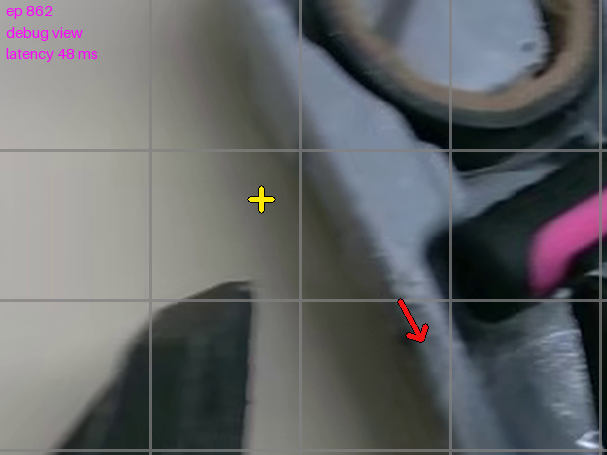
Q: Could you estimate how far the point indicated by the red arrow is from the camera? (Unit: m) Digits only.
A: 0.088
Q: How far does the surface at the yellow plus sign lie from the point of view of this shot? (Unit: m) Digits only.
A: 0.113
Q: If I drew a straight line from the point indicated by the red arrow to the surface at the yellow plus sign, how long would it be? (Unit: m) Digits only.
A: 0.035
